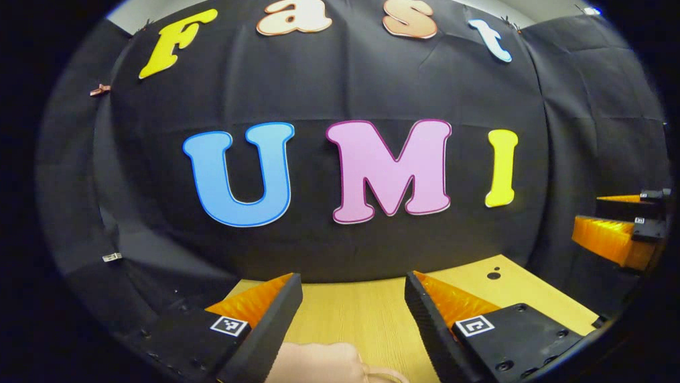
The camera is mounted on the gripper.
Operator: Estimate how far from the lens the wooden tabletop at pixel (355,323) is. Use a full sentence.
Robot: From the lens, the wooden tabletop at pixel (355,323) is about 20.1 inches away.
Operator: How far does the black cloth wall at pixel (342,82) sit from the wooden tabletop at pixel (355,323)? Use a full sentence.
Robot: The 3D distance between the wooden tabletop at pixel (355,323) and the black cloth wall at pixel (342,82) comes to 30.4 inches.
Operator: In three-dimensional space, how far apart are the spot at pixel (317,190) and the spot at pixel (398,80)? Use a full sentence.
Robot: The direct distance between the spot at pixel (317,190) and the spot at pixel (398,80) works out to 16.9 inches.
